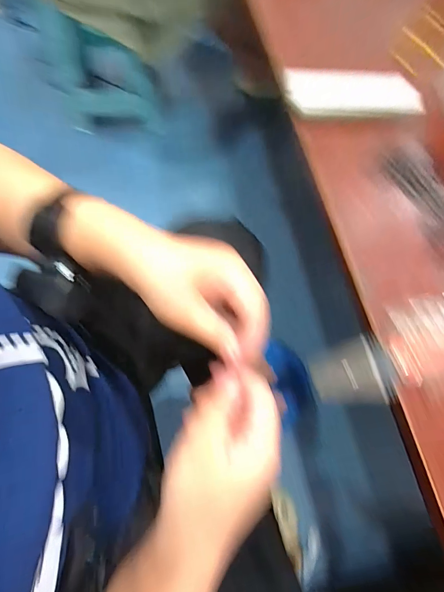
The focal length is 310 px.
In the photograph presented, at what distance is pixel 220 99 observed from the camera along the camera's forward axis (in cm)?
118.1

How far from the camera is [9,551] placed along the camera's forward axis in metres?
0.162

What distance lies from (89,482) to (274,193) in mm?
1188

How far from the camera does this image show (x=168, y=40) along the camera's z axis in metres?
0.973

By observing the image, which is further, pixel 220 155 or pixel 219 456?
pixel 220 155

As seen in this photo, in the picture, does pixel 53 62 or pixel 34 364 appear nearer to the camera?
pixel 34 364

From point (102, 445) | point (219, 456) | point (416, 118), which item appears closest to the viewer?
point (219, 456)

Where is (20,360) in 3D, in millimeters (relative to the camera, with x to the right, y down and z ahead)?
(-127, 41, 195)

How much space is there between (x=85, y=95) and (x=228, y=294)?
129.0 cm

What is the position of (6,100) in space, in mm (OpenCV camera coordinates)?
(-851, -775, 1229)

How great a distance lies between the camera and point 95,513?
0.806ft

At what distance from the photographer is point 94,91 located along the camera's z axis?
1.137 meters

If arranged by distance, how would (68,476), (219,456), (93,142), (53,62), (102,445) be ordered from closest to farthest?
(219,456), (68,476), (102,445), (53,62), (93,142)

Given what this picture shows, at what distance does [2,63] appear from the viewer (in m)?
1.152

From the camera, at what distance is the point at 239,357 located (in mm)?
222

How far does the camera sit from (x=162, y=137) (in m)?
1.287

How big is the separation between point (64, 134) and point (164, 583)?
150.1 centimetres

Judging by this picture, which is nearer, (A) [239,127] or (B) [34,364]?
(B) [34,364]

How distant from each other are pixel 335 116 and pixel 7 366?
0.357 m

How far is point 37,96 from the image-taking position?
117.9 cm

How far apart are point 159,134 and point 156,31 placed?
0.369m

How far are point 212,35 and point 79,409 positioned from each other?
47.18 inches

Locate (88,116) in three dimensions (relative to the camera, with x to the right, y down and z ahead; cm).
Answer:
(-51.9, -69.7, 120.4)
